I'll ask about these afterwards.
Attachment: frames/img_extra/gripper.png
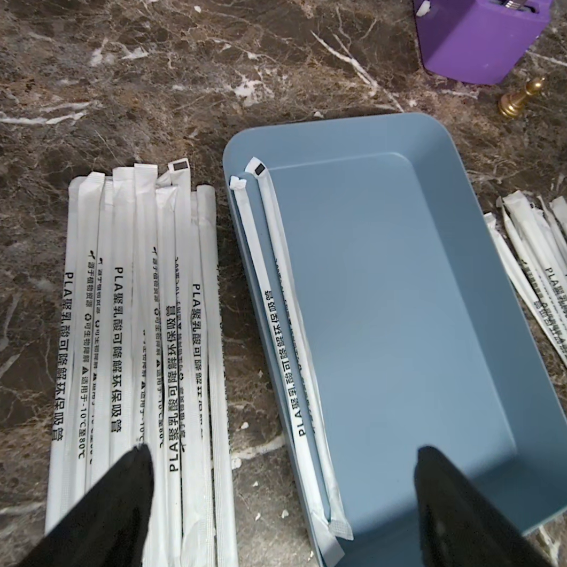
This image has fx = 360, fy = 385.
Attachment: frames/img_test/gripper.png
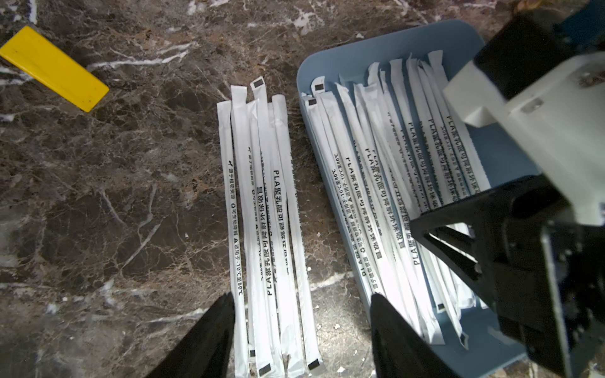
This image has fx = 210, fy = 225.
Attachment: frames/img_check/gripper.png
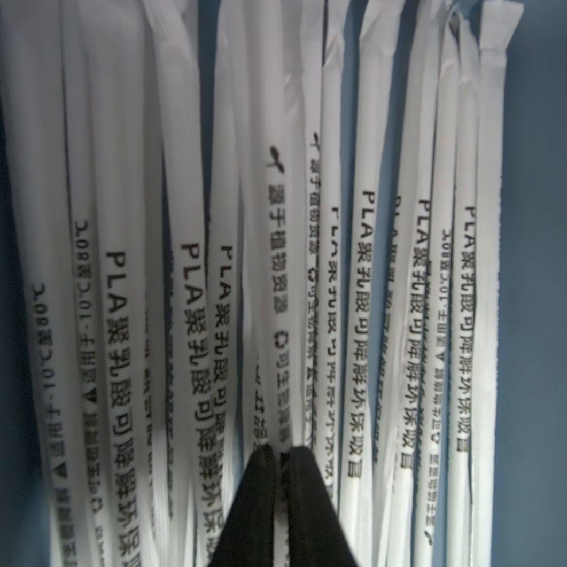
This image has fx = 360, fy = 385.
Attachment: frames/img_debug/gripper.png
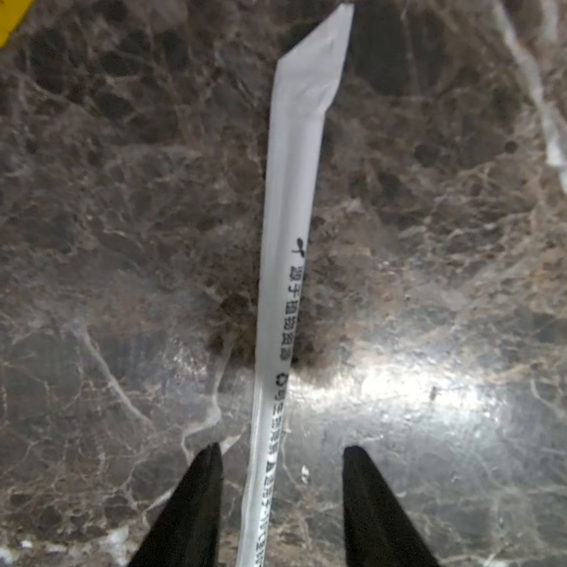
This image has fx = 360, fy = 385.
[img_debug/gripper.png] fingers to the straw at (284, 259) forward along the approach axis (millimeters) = 26
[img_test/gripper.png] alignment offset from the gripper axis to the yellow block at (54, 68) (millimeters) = left 202; up 89
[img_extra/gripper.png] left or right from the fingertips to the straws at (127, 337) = left
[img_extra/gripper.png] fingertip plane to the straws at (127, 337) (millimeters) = 115
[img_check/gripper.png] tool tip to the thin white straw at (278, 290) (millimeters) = 42
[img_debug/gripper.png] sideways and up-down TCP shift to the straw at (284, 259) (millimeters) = right 2; up 43
